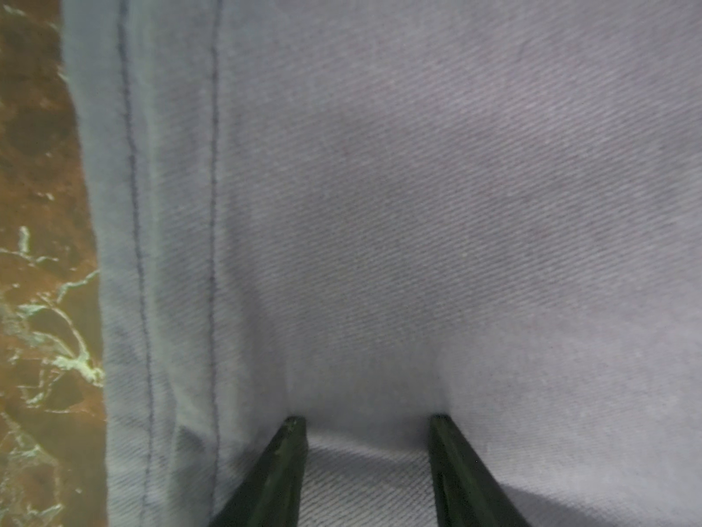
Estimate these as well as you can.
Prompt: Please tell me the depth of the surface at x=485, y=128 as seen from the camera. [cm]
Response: Approx. 7.5 centimeters

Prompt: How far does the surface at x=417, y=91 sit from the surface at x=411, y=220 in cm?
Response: Approx. 3.2 centimeters

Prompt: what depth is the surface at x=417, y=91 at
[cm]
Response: Approx. 7.6 centimeters

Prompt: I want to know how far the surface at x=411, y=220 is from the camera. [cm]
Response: Approx. 8.7 centimeters

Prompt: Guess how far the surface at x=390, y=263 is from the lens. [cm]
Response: Approx. 9.0 centimeters

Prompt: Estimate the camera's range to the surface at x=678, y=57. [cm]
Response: Approx. 6.5 centimeters

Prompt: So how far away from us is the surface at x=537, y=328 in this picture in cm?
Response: Approx. 8.8 centimeters

